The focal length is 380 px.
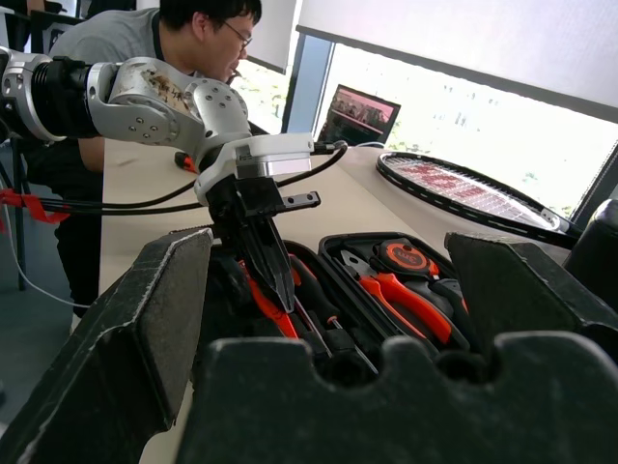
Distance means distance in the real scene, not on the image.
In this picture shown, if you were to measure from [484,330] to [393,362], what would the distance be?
0.140 ft

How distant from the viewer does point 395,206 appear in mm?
552

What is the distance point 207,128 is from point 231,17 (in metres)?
0.661

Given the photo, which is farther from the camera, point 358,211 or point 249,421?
point 358,211

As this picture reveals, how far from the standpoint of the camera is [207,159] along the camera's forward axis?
0.990 ft

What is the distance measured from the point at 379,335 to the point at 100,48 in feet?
2.874

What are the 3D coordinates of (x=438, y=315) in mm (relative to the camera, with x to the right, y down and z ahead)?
(105, 67, 299)

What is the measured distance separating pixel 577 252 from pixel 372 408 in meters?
0.501

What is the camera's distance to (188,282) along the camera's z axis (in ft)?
0.271

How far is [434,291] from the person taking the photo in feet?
1.133

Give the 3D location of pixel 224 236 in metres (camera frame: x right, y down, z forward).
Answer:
(-0.061, 0.005, 0.291)

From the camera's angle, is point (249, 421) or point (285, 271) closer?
point (249, 421)

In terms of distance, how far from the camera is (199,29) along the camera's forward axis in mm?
832

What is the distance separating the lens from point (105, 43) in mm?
825

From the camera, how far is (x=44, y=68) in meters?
0.290

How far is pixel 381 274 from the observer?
0.350 metres

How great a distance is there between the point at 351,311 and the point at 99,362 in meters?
0.247

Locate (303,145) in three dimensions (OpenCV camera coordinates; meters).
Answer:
(0.000, -0.056, 0.253)

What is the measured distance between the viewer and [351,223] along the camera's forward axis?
1.545 ft

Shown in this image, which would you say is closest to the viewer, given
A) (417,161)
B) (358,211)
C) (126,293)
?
(126,293)

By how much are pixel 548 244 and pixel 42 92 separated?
62.3cm

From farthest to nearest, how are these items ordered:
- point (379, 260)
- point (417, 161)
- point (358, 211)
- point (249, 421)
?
point (417, 161), point (358, 211), point (379, 260), point (249, 421)

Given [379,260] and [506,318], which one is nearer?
[506,318]
